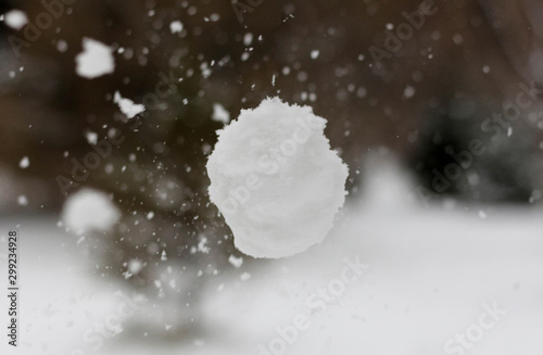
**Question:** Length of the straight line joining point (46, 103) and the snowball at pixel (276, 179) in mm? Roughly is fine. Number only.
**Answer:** 151

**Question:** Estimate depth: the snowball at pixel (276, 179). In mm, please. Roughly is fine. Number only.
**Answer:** 446

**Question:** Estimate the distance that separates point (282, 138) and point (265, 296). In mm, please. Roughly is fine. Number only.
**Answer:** 98

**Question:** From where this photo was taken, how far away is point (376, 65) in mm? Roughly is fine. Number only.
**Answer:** 472

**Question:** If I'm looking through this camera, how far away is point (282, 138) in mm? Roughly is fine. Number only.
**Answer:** 449

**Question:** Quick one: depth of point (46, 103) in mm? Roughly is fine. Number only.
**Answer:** 480

